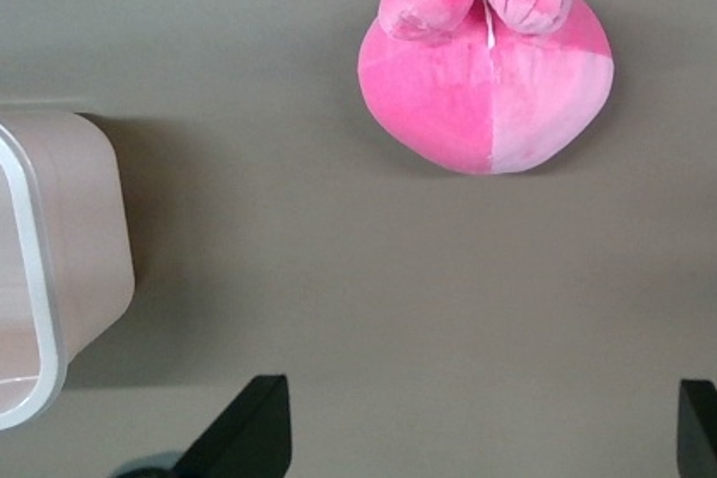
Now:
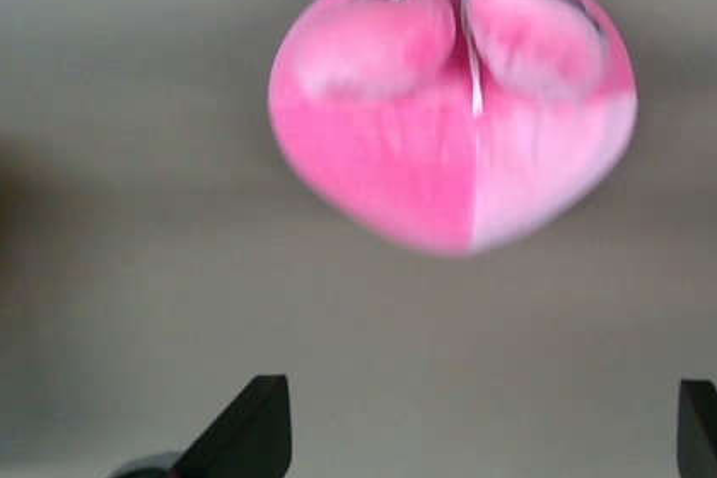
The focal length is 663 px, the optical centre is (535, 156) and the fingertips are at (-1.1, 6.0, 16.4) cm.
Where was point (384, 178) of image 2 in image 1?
[434, 101]
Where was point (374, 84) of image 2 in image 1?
[426, 19]
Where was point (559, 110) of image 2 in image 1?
[547, 50]
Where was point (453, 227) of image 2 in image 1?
[479, 136]
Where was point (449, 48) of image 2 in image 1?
[472, 2]
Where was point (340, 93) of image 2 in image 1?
[405, 25]
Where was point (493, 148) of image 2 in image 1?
[502, 69]
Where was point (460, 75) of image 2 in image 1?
[480, 26]
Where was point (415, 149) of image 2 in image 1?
[453, 75]
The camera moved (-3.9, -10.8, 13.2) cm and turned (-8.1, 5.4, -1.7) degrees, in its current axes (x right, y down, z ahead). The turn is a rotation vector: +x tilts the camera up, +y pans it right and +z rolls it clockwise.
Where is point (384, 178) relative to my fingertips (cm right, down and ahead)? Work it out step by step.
Same point in image 1: (434, 101)
Lens distortion: small
Without the rotation = (434, 101) rotated by (8.1, -5.4, 1.7) degrees = (369, -1)
Shift in y = -1 - 178 = -179 px
Pixels from centre = -1 - 156 = -157 px
Depth = (focal length · move down - pixels from centre · move ahead) / shift = (663 · (-10.8) - (-157) · 13.2) / (-179) = (-7160.4 - (-2072.4)) / (-179) = -5088 / (-179) = 28.4 cm
Right of the camera = (x - centre x) · depth / focal length = (384 - 535) · 28.4 / 663 = -6.5 cm
Down from the camera = (y - centre y) · depth / focal length = (178 - 156) · 28.4 / 663 = 0.9 cm
Offset = (right, down, depth) - fingertips = (-6.5, 0.9, 28.4) - (-1.1, 6.0, 16.4) = (-5.4, -5.1, 12.0) cm
Would closing now pinch that exact spot? no
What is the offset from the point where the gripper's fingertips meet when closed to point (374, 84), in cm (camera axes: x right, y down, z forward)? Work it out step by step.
Same point in image 1: (426, 19)
Lens distortion: small
Without the rotation = (426, 19) rotated by (8.1, -5.4, 1.7) degrees = (360, -91)
Shift in y = -91 - 84 = -175 px
Pixels from centre = -91 - 156 = -247 px
Depth = (focal length · move down - pixels from centre · move ahead) / shift = (663 · (-10.8) - (-247) · 13.2) / (-175) = (-7160.4 - (-3260.4)) / (-175) = -3900 / (-175) = 22.3 cm
Right of the camera = (x - centre x) · depth / focal length = (374 - 535) · 22.3 / 663 = -5.4 cm
Down from the camera = (y - centre y) · depth / focal length = (84 - 156) · 22.3 / 663 = -2.4 cm
Offset = (right, down, depth) - fingertips = (-5.4, -2.4, 22.3) - (-1.1, 6.0, 16.4) = (-4.3, -8.4, 5.9) cm
Would closing now pinch that exact spot? no
